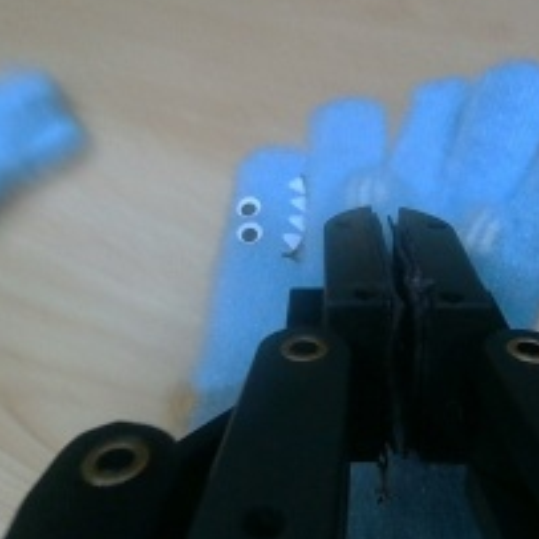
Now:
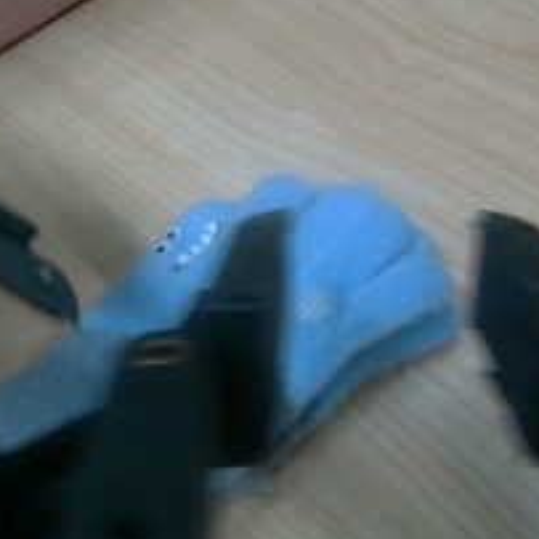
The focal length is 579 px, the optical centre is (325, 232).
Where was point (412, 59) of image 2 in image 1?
out of view
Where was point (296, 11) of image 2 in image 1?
out of view
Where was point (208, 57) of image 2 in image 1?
out of view
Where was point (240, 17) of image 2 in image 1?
out of view
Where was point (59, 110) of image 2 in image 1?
out of view
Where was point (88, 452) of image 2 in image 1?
on the gripper
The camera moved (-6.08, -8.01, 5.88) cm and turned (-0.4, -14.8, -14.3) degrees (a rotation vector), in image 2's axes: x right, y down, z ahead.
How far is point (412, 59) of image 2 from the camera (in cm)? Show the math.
Match in image 1: out of view, so can't triangulate
Depth ≈ 24.7 cm
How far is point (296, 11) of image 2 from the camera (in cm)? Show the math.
Match in image 1: out of view, so can't triangulate
Depth ≈ 27.1 cm
